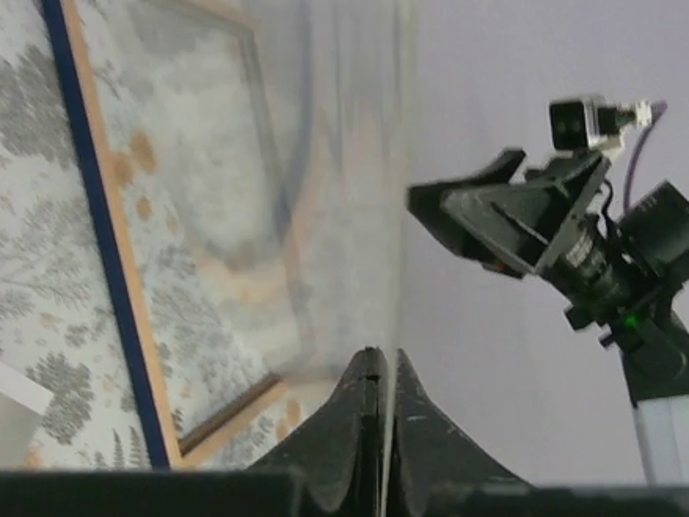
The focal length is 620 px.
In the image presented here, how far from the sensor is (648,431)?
18.98 inches

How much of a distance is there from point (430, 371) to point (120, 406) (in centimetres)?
50.0

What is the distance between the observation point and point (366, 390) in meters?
0.11

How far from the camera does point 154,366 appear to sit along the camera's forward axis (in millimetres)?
503

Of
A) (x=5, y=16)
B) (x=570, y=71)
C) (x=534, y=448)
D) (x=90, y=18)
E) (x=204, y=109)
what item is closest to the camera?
(x=5, y=16)

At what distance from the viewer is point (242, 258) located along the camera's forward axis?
0.69 metres

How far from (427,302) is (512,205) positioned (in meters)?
0.46

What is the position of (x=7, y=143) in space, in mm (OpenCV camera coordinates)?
(-225, -76, 428)

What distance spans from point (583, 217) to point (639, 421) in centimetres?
18.9

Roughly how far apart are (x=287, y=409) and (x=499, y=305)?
0.32 m

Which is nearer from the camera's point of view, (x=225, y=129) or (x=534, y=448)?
(x=225, y=129)

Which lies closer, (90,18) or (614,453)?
(90,18)

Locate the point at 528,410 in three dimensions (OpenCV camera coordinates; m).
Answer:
(0.260, 0.216, 0.848)

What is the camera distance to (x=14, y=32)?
0.45 meters

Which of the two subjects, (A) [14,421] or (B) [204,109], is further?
(B) [204,109]

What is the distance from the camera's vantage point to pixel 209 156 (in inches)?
26.05

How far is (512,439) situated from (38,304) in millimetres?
666

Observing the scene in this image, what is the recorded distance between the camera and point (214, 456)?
0.59 m

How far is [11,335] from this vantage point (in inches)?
16.07

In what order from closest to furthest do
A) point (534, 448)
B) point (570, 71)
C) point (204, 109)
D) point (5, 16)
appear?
point (5, 16)
point (204, 109)
point (570, 71)
point (534, 448)

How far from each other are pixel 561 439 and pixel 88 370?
2.121 ft

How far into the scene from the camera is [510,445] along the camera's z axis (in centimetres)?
86.7

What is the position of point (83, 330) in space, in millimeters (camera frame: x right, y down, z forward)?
(-192, 54, 465)
